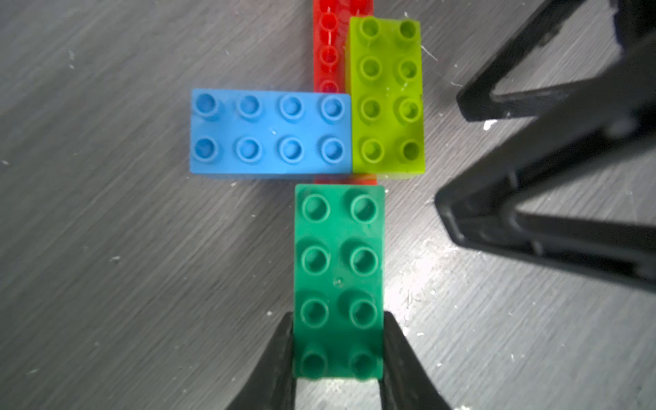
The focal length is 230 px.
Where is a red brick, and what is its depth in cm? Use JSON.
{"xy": [328, 46], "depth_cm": 11.1}
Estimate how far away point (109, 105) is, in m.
0.121
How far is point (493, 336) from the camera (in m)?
0.136
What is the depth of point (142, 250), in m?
0.119
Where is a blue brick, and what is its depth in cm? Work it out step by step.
Position in the image: (270, 131)
Edges: (190, 131), (351, 135)
Span in pixels = sqrt((351 - 190)^2 + (135 - 131)^2) = 161 px
Physical span ≈ 6.1 cm
Distance from the camera = focal length * physical span / span in pixels = 230 * 6.1 / 161 = 8.7 cm
